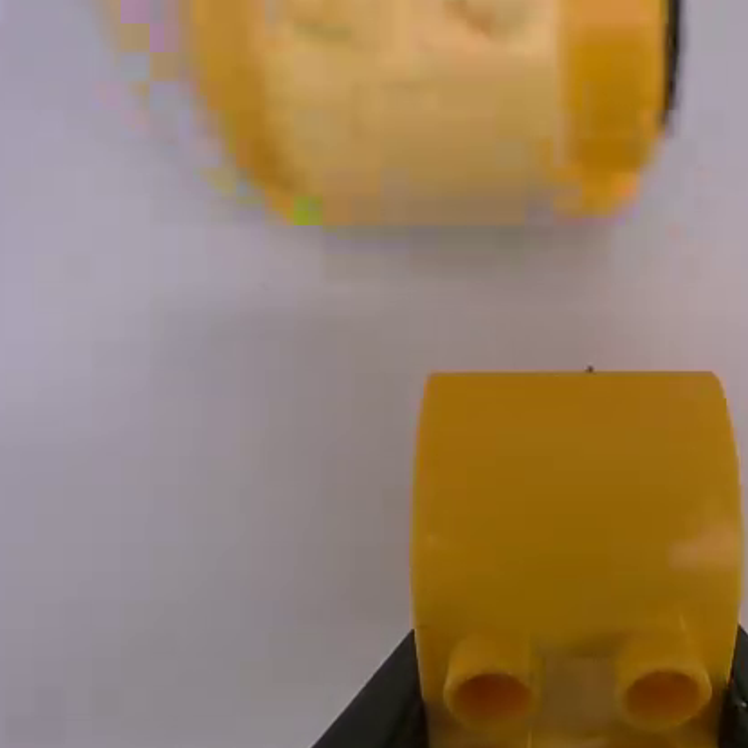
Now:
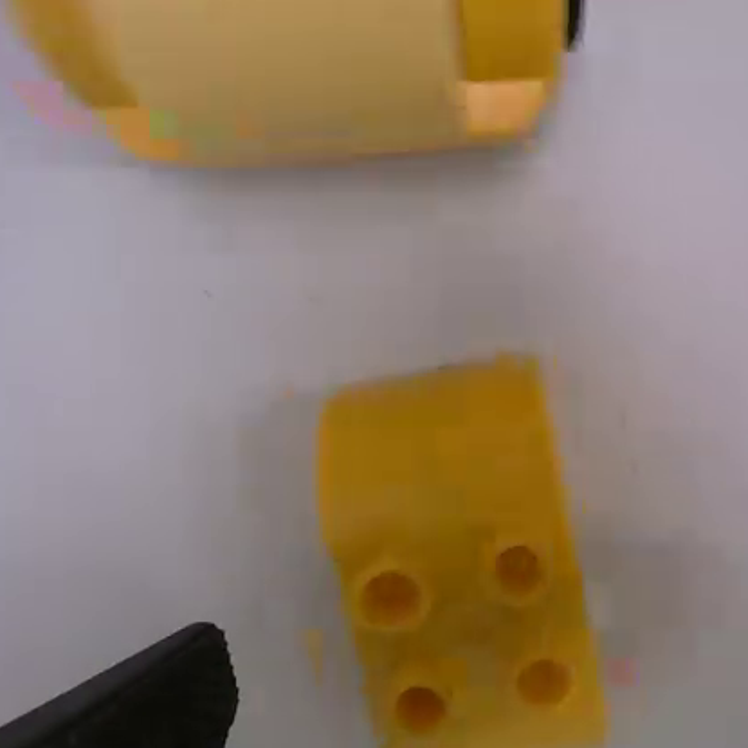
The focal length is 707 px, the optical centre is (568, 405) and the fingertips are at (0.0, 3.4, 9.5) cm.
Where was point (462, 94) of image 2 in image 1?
[568, 173]
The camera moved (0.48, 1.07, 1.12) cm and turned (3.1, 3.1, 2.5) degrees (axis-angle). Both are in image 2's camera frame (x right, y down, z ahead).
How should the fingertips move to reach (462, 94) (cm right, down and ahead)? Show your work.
Match in image 1: (568, 173)
Lens distortion: small
Without the rotation = (568, 173) rotated by (-3.1, -3.1, -2.5) degrees = (521, 215)
Disparity in y = 215 - 94 = 121 px
Pixels from centre = 215 - 405 = -190 px
Depth = (focal length * move down - pixels from centre * move ahead) / disparity = (707 * 1.07 - (-190) * 1.12) / 121 = (756.49 - (-212.8)) / 121 = 969.29 / 121 = 8.0 cm
Right of the camera = (x - centre x) * depth / focal length = (462 - 568) * 8.0 / 707 = -1.2 cm
Down from the camera = (y - centre y) * depth / focal length = (94 - 405) * 8.0 / 707 = -3.5 cm
Offset = (right, down, depth) - fingertips = (-1.2, -3.5, 8.0) - (0.0, 3.4, 9.5) = (-1.2, -6.9, -1.5) cm
If I closed now, would that point be between the fingertips? no
